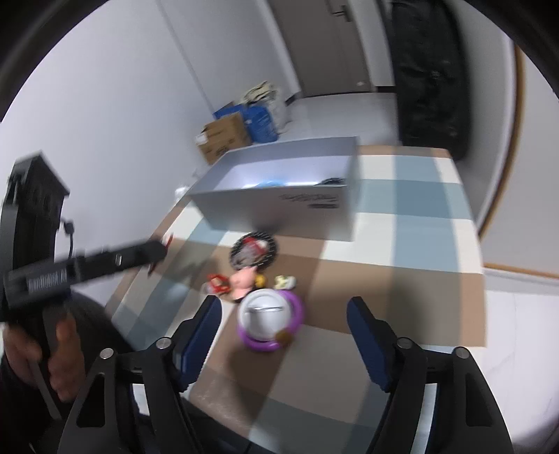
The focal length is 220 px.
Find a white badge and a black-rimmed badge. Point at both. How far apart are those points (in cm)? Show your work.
White badge: at (262, 316), depth ≈ 16.2 cm
Black-rimmed badge: at (253, 250), depth ≈ 20.9 cm
Gap in the image plane ≈ 5.2 cm
Depth gap = 20.9 - 16.2 = 4.7 cm
Straight-line distance = √(gap in the image plane² + depth gap²) = √(5.2² + 4.7²) = 7.0 cm
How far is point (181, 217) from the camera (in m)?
0.326
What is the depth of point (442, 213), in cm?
17.7
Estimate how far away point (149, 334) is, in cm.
19.2
